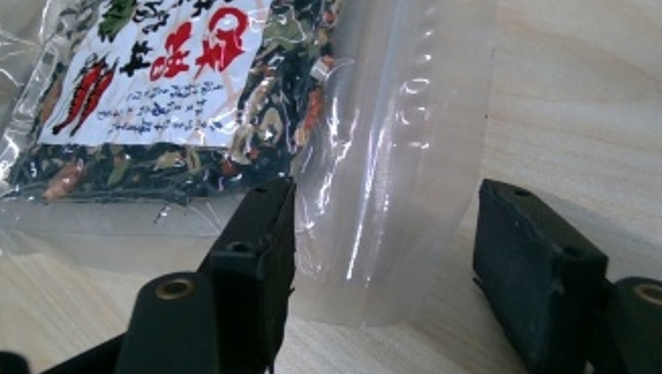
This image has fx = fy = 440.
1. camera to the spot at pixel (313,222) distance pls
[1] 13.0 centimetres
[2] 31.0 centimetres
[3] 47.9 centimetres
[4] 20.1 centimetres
[1]
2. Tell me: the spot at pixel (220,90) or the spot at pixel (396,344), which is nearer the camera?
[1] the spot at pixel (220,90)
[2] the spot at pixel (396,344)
[2]
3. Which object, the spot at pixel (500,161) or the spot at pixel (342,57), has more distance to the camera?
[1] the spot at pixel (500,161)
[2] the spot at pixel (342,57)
[2]
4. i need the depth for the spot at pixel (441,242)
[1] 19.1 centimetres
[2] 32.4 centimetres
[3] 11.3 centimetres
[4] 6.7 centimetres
[3]
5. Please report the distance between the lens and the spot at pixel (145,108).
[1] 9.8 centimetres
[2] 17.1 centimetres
[2]
